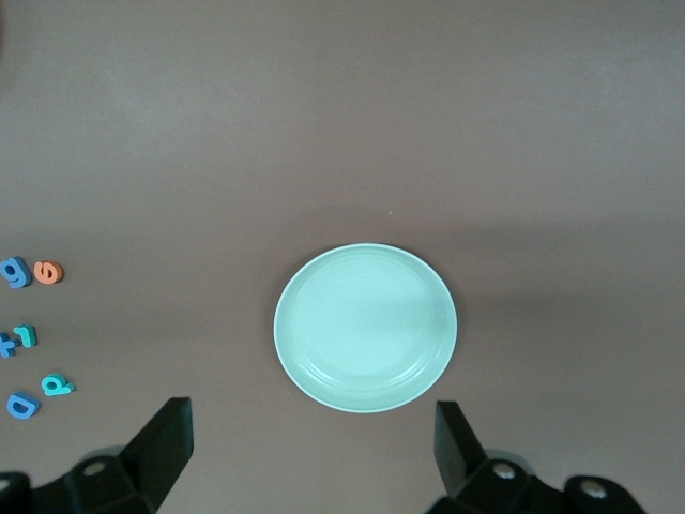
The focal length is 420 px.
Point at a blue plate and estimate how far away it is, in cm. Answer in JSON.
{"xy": [365, 323], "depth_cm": 46.9}
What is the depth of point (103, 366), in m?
0.490
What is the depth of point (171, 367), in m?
0.490
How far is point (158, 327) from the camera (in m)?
0.477
